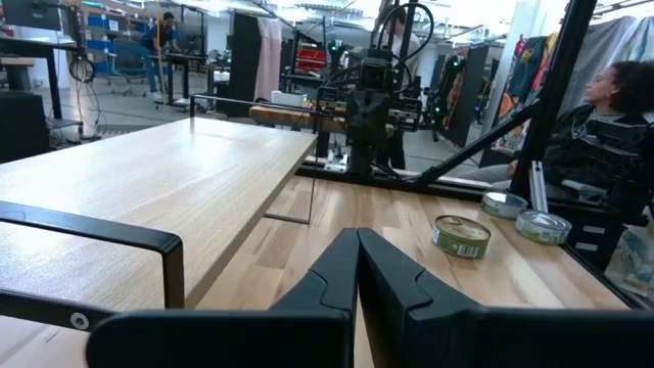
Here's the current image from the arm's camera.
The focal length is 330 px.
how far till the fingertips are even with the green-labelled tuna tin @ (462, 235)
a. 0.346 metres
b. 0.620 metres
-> a. 0.346 metres
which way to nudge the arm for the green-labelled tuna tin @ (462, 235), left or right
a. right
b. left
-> a. right
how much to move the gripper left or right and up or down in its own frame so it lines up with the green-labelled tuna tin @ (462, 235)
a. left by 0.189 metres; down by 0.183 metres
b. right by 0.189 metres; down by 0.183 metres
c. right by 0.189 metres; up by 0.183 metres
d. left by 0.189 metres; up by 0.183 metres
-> b. right by 0.189 metres; down by 0.183 metres
